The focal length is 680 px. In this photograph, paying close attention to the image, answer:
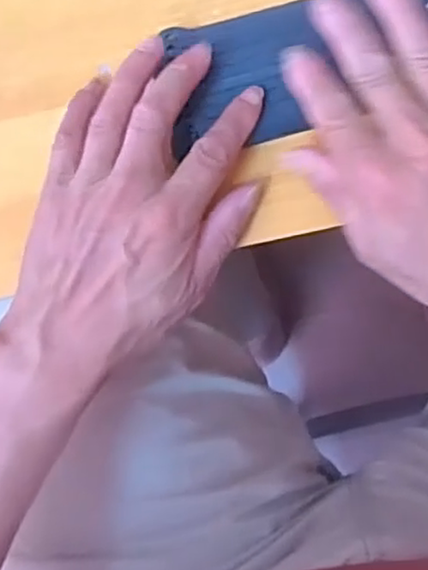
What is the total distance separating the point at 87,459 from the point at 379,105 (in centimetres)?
26.2

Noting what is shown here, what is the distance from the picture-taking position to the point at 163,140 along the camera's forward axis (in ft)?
1.09

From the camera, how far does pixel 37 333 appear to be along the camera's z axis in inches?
13.41

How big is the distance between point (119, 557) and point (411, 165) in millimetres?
279

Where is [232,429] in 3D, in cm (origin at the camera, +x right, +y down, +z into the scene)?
(1.3, 8.5, 45.2)

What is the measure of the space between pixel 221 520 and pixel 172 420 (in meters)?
0.06

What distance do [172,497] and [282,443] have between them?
84 mm

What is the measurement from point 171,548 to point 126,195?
0.21 metres

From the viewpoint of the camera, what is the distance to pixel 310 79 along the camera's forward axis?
0.31 meters

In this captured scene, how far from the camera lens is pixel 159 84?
32.2 centimetres

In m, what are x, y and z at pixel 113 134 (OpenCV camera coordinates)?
(-0.050, -0.076, 0.336)

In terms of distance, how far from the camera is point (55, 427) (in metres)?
0.34

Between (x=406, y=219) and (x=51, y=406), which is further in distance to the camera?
(x=51, y=406)

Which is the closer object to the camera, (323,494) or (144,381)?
(144,381)

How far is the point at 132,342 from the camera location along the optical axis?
0.35m

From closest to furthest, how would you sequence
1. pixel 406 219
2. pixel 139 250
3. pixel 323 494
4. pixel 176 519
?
pixel 406 219 < pixel 139 250 < pixel 176 519 < pixel 323 494

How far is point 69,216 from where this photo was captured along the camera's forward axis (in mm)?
343

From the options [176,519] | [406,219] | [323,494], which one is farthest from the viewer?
[323,494]

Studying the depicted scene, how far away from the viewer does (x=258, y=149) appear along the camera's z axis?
0.36 m

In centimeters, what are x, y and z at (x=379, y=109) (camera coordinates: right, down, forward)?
(7.3, -7.8, 28.8)

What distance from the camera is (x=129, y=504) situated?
42.0 centimetres

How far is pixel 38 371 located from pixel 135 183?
3.80 inches

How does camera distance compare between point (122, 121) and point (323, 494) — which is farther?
point (323, 494)
